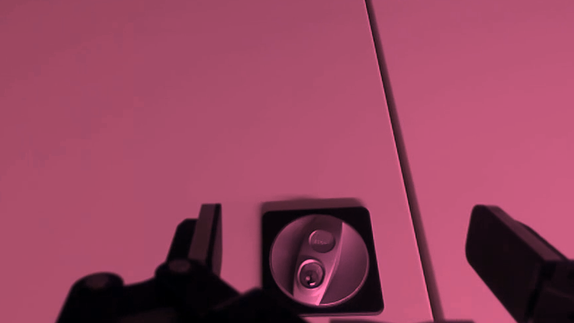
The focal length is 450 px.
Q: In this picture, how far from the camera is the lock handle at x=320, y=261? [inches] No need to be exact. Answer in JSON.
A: {"value_in": 13}
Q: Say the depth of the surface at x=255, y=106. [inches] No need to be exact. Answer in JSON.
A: {"value_in": 18}
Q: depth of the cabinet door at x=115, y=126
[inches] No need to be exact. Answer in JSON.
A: {"value_in": 17}
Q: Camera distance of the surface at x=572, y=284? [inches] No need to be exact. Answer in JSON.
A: {"value_in": 4}
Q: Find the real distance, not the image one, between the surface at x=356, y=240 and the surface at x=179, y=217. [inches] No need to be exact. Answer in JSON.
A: {"value_in": 6}
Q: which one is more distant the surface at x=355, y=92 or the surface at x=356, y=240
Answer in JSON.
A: {"value": "surface at x=355, y=92"}
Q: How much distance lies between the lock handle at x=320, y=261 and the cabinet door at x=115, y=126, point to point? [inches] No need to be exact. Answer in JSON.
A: {"value_in": 10}
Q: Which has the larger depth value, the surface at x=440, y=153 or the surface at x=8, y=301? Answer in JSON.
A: {"value": "surface at x=440, y=153"}
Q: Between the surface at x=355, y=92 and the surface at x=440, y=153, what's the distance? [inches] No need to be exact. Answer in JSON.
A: {"value_in": 4}
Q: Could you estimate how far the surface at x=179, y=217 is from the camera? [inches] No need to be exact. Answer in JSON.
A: {"value_in": 15}
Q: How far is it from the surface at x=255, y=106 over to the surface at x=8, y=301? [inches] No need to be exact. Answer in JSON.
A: {"value_in": 11}
